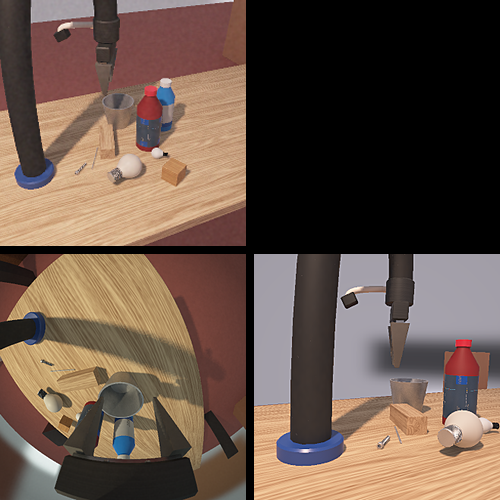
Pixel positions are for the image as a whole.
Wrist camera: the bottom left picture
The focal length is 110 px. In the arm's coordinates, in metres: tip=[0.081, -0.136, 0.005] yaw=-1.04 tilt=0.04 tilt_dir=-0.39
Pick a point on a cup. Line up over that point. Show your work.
Cup: pixel (121, 396)
Where the gripper would land: (127, 378)
Gap right in the picture: about -0.014 m
Gap up in the picture: about -0.062 m
Picture right, in the arm's axes = (cos(yaw), sin(yaw)) = (cos(-1.04), sin(-1.04)) = (0.506, -0.862)
Picture up, in the arm's axes = (-sin(yaw), cos(yaw)) = (0.862, 0.506)
Move = gap right * picture right + gap up * picture up = -0.014 * (0.506, -0.862) + (-0.062) * (0.862, 0.506) = (-0.061, -0.019) m
New position = tip + move = (0.081, -0.136) + (-0.061, -0.019) = (0.020, -0.155) m
Distance to move = sqrt((-0.061)^2 + (-0.019)^2) = 0.064 m
Lined up already (within 0.02 m)? 0.064 >= 0.02, so no
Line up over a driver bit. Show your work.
Driver bit: pixel (62, 370)
Where the gripper would land: (127, 378)
Gap right in the picture: about -0.171 m
Gap up in the picture: about 0.007 m
Picture right, in the arm's axes = (cos(yaw), sin(yaw)) = (cos(-1.04), sin(-1.04)) = (0.506, -0.862)
Picture up, in the arm's axes = (-sin(yaw), cos(yaw)) = (0.862, 0.506)
Move = gap right * picture right + gap up * picture up = -0.171 * (0.506, -0.862) + 0.007 * (0.862, 0.506) = (-0.080, 0.151) m
New position = tip + move = (0.081, -0.136) + (-0.080, 0.151) = (0.001, 0.015) m
Distance to move = sqrt((-0.080)^2 + 0.151^2) = 0.171 m
Lined up already (within 0.02 m)? 0.171 >= 0.02, so no
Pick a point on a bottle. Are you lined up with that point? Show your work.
Bottle: pixel (124, 437)
Where the gripper would land: (127, 378)
Gap right in the picture: about -0.009 m
Gap up in the picture: about -0.132 m
Picture right, in the arm's axes = (cos(yaw), sin(yaw)) = (cos(-1.04), sin(-1.04)) = (0.506, -0.862)
Picture up, in the arm's axes = (-sin(yaw), cos(yaw)) = (0.862, 0.506)
Move = gap right * picture right + gap up * picture up = -0.009 * (0.506, -0.862) + (-0.132) * (0.862, 0.506) = (-0.118, -0.059) m
New position = tip + move = (0.081, -0.136) + (-0.118, -0.059) = (-0.037, -0.195) m
Distance to move = sqrt((-0.118)^2 + (-0.059)^2) = 0.132 m
Lined up (within 0.02 m)? 0.132 >= 0.02, so no
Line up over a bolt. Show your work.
Bolt: pixel (45, 362)
Where the gripper would land: (127, 378)
Gap right in the picture: about -0.221 m
Gap up in the picture: about 0.033 m
Picture right, in the arm's axes = (cos(yaw), sin(yaw)) = (cos(-1.04), sin(-1.04)) = (0.506, -0.862)
Picture up, in the arm's axes = (-sin(yaw), cos(yaw)) = (0.862, 0.506)
Move = gap right * picture right + gap up * picture up = -0.221 * (0.506, -0.862) + 0.033 * (0.862, 0.506) = (-0.083, 0.207) m
New position = tip + move = (0.081, -0.136) + (-0.083, 0.207) = (-0.002, 0.071) m
Distance to move = sqrt((-0.083)^2 + 0.207^2) = 0.223 m
Lined up already (within 0.02 m)? 0.223 >= 0.02, so no
